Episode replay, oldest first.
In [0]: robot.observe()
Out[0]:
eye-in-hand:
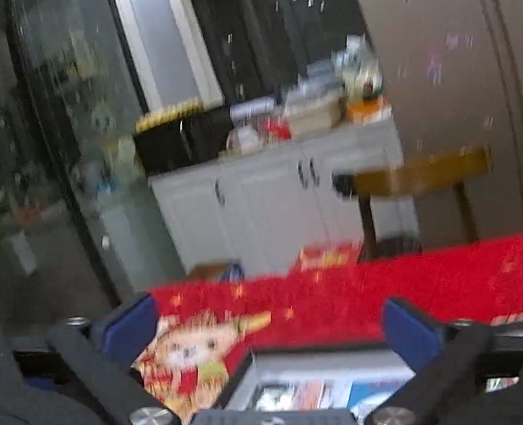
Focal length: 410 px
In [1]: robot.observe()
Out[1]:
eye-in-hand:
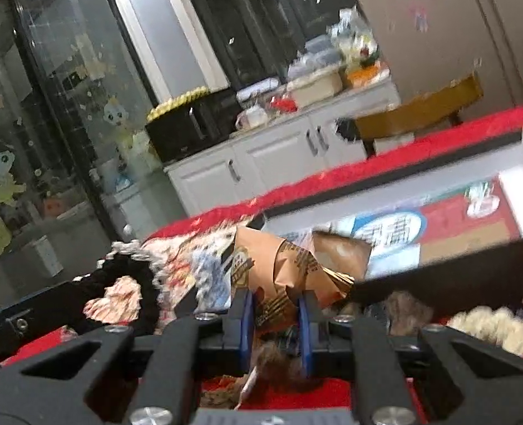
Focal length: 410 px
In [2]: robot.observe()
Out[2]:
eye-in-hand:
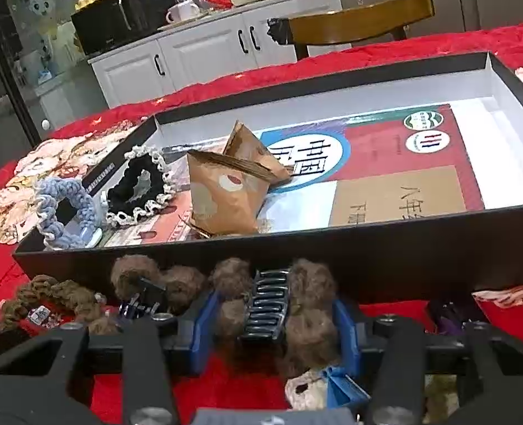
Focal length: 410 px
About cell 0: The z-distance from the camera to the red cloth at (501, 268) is 0.48 metres.
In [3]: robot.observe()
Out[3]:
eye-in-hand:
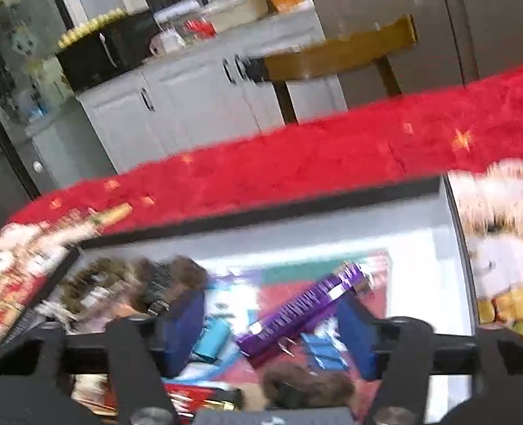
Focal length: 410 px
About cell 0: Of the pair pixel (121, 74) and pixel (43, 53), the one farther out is pixel (121, 74).
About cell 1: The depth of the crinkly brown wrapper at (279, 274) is 0.14 metres.
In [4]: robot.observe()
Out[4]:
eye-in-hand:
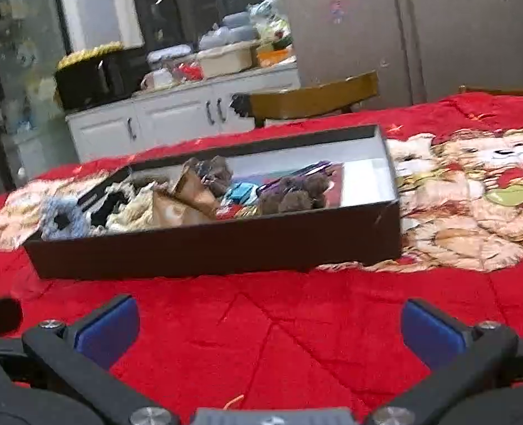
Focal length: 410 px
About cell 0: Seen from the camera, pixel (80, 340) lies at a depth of 0.08 metres.
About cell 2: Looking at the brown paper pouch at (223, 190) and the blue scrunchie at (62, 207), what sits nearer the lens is the brown paper pouch.
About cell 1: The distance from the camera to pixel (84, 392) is 0.06 metres.
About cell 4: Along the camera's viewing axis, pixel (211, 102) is 1.96 metres out.
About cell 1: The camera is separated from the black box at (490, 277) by 0.21 metres.
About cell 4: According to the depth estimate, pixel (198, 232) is 0.29 metres from the camera.
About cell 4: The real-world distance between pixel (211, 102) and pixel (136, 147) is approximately 0.50 metres.
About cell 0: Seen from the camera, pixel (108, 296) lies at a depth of 2.04 metres.
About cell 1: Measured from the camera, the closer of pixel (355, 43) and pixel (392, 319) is pixel (392, 319).
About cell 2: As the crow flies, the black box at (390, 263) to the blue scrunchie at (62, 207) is 0.23 metres.
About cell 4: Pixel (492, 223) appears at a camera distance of 0.27 metres.
